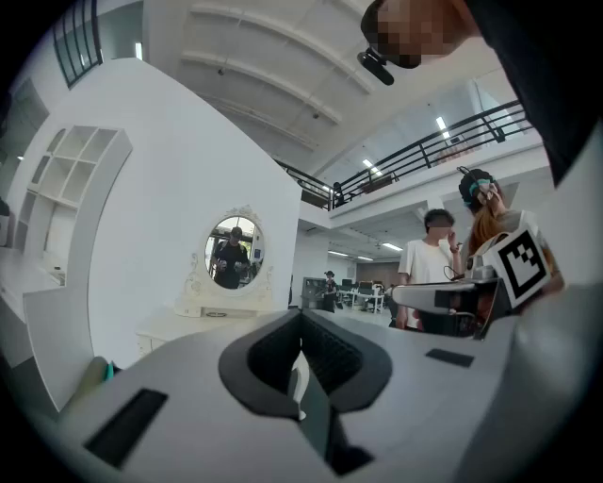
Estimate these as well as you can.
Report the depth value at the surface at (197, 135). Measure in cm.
Around 87.1 centimeters
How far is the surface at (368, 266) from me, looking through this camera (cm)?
Around 559.6 centimeters
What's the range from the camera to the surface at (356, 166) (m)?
Around 4.681 meters
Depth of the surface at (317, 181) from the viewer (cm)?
Around 344.5 centimeters
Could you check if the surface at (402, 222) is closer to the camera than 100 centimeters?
Nope
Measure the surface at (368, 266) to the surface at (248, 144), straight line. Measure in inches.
Around 233.8 inches
